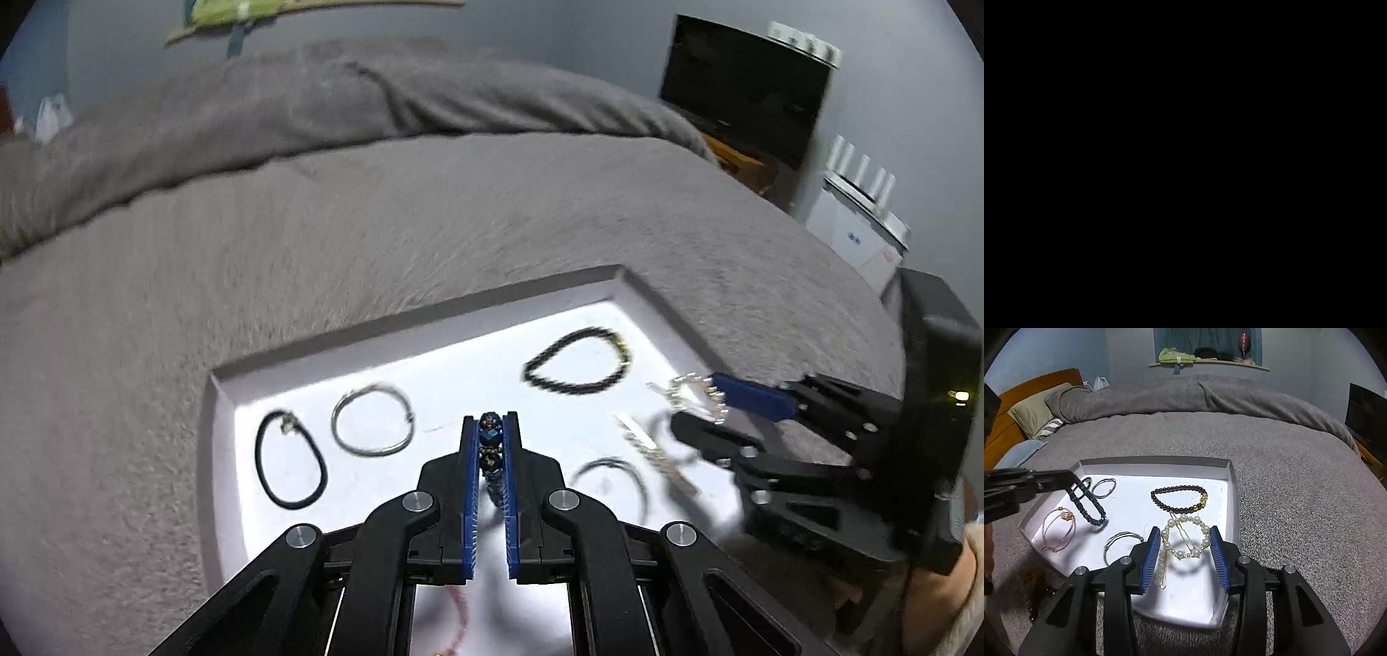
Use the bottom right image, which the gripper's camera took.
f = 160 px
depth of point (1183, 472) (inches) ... 9
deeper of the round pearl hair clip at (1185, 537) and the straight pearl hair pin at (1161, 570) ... round pearl hair clip
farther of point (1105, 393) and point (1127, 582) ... point (1105, 393)
